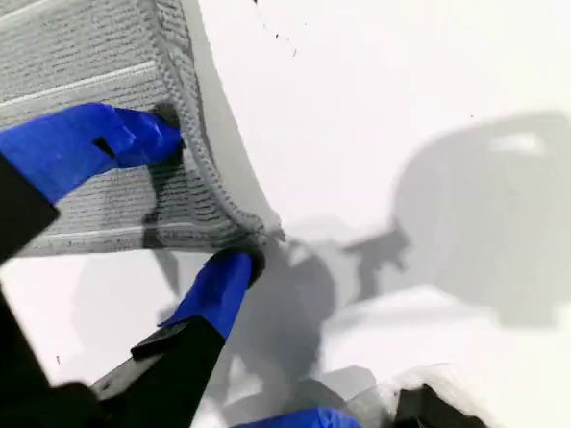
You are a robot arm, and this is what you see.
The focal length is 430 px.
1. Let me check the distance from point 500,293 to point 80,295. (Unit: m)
0.16 meters
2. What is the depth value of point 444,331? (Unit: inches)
5 inches
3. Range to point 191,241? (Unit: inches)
6 inches
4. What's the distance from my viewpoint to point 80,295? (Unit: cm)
18 centimeters
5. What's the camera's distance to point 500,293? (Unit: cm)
11 centimeters
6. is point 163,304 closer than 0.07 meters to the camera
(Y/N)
N
